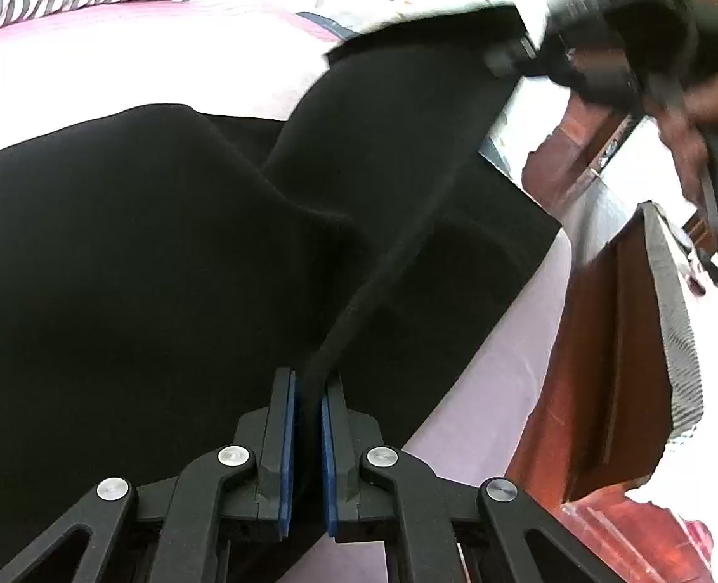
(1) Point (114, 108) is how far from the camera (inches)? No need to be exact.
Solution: 8 in.
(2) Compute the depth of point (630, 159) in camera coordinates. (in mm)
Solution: 2917 mm.
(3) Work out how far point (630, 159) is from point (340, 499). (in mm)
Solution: 4074 mm.
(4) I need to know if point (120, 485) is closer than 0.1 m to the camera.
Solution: Yes.
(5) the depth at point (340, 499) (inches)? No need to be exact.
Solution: 3 in.
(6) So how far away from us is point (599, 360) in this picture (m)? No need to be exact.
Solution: 1.22 m.
